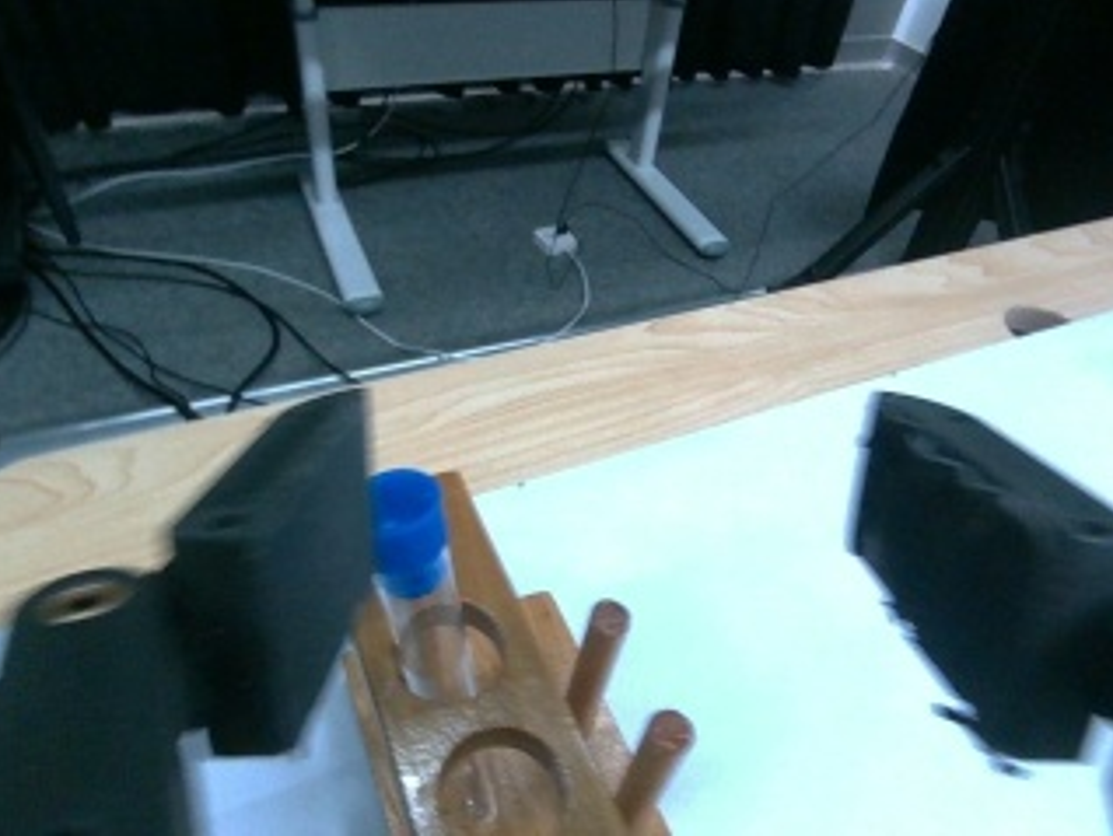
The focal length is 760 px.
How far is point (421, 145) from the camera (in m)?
1.857
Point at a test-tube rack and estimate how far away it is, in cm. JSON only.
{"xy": [533, 736], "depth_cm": 14.3}
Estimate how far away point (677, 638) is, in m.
0.258
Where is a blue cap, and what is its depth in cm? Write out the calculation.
Position in the image: (407, 529)
Edge pixels: (409, 470), (409, 596)
Apparent size = 596 - 470 = 126 px
Actual size ≈ 2.3 cm
Depth = focal length * actual size / apparent size = 760 * 2.3 / 126 = 13.9 cm
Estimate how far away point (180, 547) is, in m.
0.067
